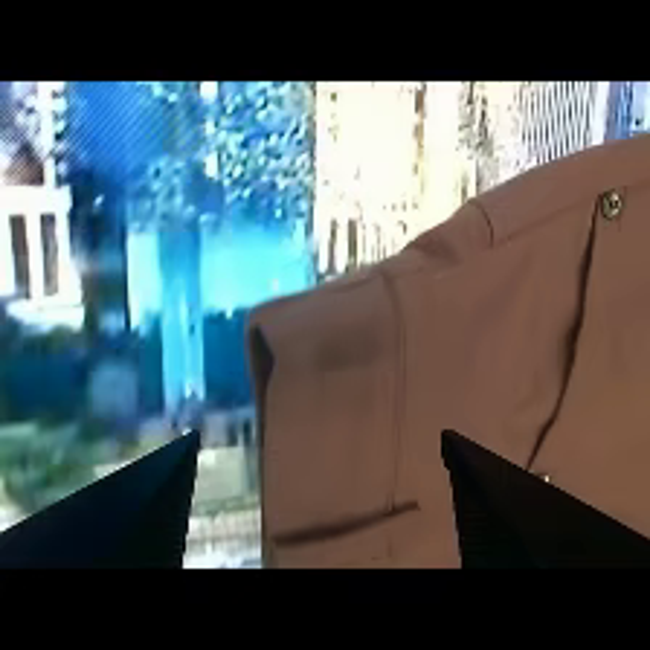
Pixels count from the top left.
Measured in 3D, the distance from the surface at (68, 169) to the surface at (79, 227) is 16 mm.
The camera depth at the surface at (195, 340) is 214 mm.
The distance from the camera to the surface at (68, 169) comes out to 192 mm.
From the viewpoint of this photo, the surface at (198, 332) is 213 mm away.
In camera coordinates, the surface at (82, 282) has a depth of 199 mm.
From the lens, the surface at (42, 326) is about 198 mm away.
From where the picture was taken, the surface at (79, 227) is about 196 mm away.
